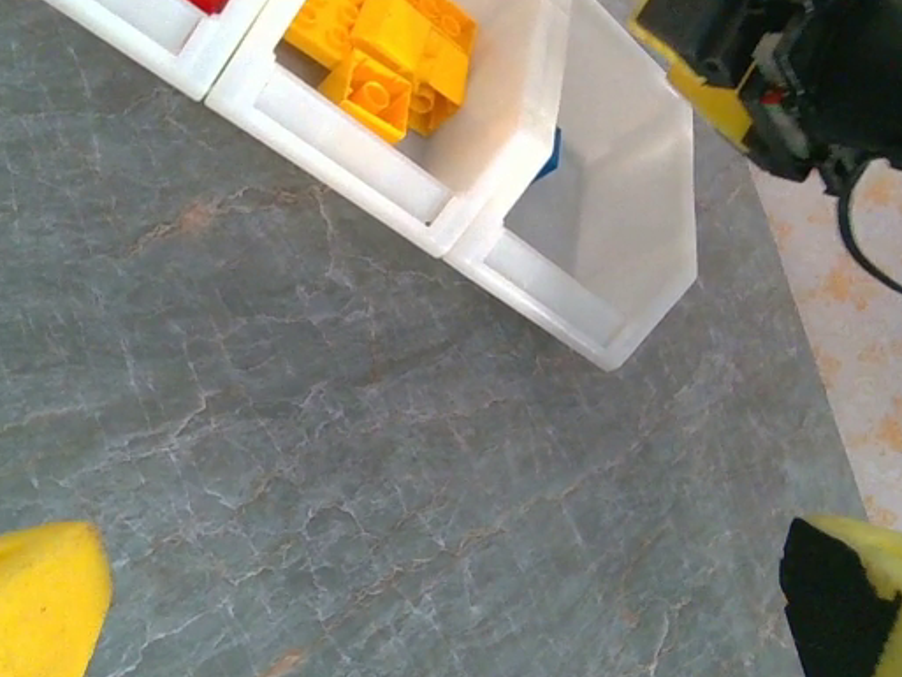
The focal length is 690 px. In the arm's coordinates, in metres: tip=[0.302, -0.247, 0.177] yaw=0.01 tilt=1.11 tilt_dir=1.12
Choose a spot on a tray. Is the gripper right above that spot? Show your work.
Tray: pixel (579, 322)
Spot straight below the gripper: (85, 609)
Error right in the picture ≈ 0.194 m
Error up in the picture ≈ 0.137 m
Picture right, in the arm's axes = (cos(yaw), sin(yaw)) = (cos(0.01), sin(0.01)) = (1.000, 0.010)
Picture up, in the arm's axes = (-sin(yaw), cos(yaw)) = (-0.010, 1.000)
Move = error right × picture right + error up × picture up = 0.194 × (1.000, 0.010) + 0.137 × (-0.010, 1.000) = (0.193, 0.139) m
Target = tip + move = (0.302, -0.247) + (0.193, 0.139) = (0.495, -0.108) m
Length of the move = √(0.193² + 0.139²) = 0.238 m
Lined up (within 0.02 m)? 0.238 ≥ 0.02, so no
